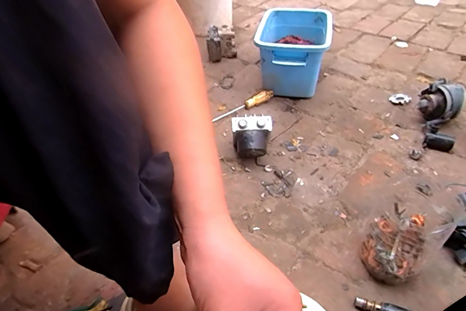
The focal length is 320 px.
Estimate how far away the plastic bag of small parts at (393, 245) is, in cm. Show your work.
Edge pixels: (388, 216), (388, 284)
Physical span ≈ 10.7 cm
Apparent span = 284 − 216 = 68 px
Depth = focal length × physical span / apparent span = 320 × 10.7 / 68 = 50.4 cm
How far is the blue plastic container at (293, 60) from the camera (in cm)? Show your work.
Edge pixels: (293, 7), (293, 97)
Physical span ≈ 26.7 cm
Apparent span = 97 − 7 = 90 px
Depth = focal length × physical span / apparent span = 320 × 26.7 / 90 = 94.9 cm
